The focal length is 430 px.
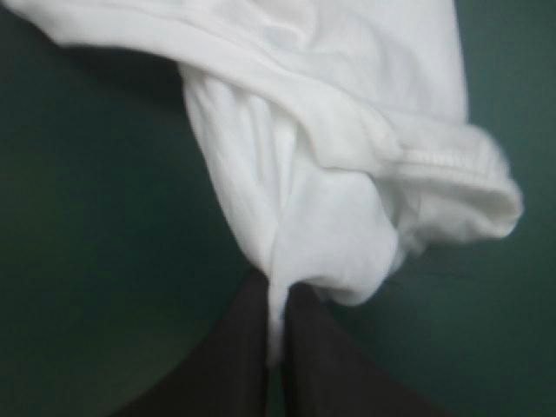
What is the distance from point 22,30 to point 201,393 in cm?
23.3

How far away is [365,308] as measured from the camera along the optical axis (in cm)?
20.9

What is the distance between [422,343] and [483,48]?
149 mm

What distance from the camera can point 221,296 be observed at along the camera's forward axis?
0.21 m

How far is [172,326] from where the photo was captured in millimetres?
211

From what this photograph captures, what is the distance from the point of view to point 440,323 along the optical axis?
20.7cm

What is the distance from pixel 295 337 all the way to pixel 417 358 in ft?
0.49

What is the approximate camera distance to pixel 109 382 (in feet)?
0.69

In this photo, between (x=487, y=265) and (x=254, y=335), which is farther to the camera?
(x=487, y=265)

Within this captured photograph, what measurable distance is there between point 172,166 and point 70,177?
5.2cm

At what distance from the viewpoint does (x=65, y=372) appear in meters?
0.21

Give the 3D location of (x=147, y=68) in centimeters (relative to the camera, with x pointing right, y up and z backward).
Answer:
(-6.6, 6.1, -22.3)

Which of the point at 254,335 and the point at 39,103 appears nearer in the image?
the point at 254,335

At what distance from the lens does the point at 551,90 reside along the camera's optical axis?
21.5 cm

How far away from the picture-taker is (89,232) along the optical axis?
0.22m

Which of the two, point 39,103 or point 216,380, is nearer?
point 216,380

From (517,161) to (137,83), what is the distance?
0.636 ft

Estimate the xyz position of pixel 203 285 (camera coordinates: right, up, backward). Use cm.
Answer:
(-3.5, -4.9, -21.2)

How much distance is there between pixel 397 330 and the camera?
0.682 ft

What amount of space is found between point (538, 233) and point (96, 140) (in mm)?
223

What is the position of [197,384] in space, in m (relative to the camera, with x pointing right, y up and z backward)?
(-0.012, -0.030, -0.067)
